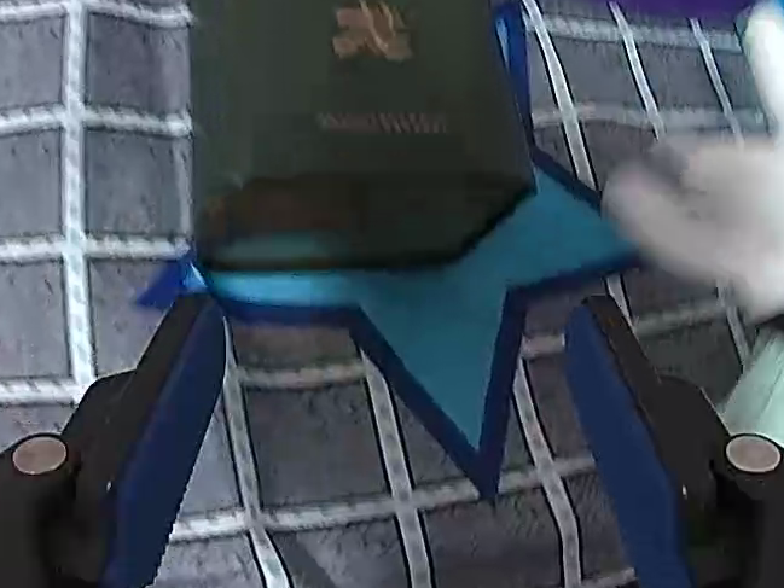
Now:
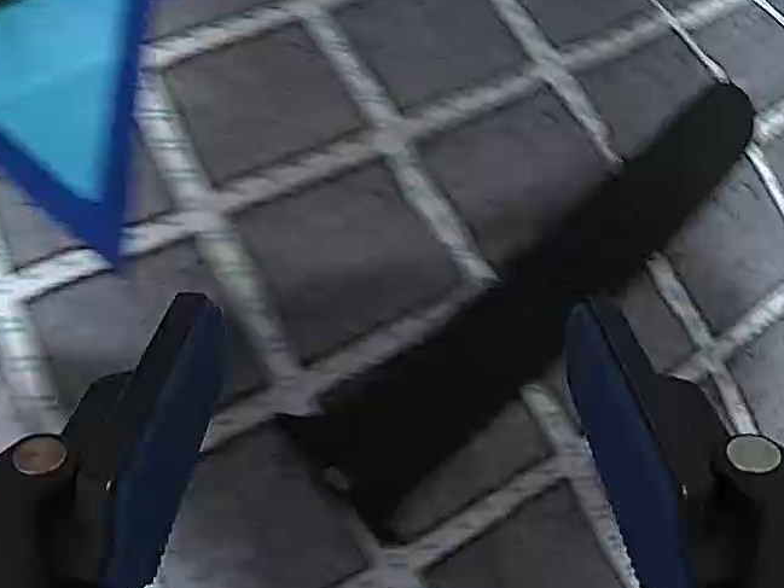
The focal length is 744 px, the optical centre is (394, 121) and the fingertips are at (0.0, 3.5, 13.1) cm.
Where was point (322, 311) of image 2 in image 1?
[605, 547]
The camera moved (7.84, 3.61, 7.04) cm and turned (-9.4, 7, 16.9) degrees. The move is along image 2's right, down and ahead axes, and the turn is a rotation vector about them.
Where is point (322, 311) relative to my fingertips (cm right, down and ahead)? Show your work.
Match in image 1: (605, 547)
Lens distortion: too large to triangulate
Depth by eye ≈ 13.6 cm
Right of the camera = (x − centre x) × depth / focal length = (322 − 394) × 13.6 / 744 = -1.3 cm
Down from the camera = (y − centre y) × depth / focal length = (311 − 121) × 13.6 / 744 = 3.5 cm
Offset = (right, down, depth) − fingertips = (-1.3, 3.5, 13.6) − (0.0, 3.5, 13.1) = (-1.3, 0.0, 0.5) cm
Between the fingers? maybe
